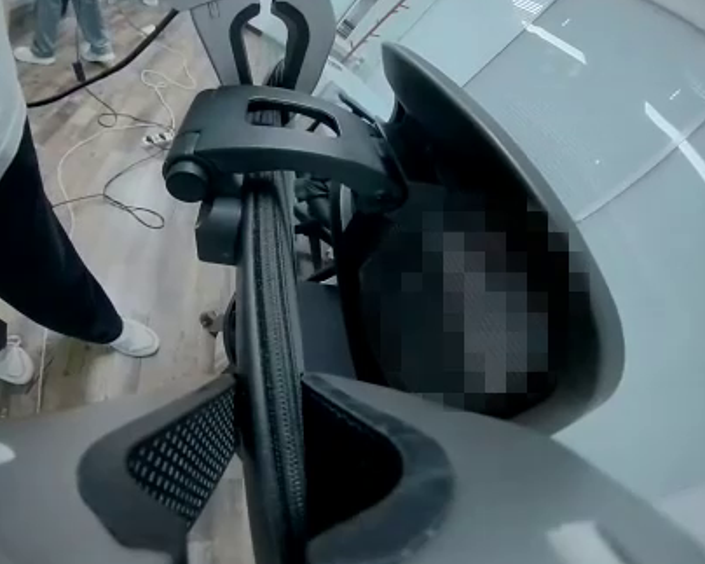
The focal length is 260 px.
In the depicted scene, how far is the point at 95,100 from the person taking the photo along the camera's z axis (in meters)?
0.732

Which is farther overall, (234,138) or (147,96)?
(147,96)

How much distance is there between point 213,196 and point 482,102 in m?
1.671

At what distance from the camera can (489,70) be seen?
4.013 ft

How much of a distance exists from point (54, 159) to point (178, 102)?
0.899 metres

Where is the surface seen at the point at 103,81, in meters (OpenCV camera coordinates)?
(-1.324, -1.141, 0.789)

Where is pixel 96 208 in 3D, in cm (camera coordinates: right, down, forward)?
(-94.1, -26.4, 66.1)

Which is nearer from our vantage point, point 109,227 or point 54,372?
point 54,372

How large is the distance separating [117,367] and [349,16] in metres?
4.518

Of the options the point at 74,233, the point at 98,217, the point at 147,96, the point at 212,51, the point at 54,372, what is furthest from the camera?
the point at 147,96

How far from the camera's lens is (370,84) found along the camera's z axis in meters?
1.998

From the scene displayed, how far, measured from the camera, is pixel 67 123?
23.80 inches

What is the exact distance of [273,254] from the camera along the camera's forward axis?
0.111 m

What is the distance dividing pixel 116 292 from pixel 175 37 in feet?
7.984

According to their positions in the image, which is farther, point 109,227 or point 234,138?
point 109,227

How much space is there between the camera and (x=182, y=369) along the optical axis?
2.463ft

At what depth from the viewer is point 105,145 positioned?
0.740 metres

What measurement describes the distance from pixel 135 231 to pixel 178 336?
448mm

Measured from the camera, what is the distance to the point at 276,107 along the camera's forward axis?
13.0 centimetres

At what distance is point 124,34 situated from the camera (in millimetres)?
987

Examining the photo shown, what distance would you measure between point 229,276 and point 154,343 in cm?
42.3

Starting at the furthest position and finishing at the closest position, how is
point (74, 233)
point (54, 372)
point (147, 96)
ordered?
point (147, 96), point (74, 233), point (54, 372)

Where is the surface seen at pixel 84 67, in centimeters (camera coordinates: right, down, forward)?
(-146.6, -126.1, 70.4)
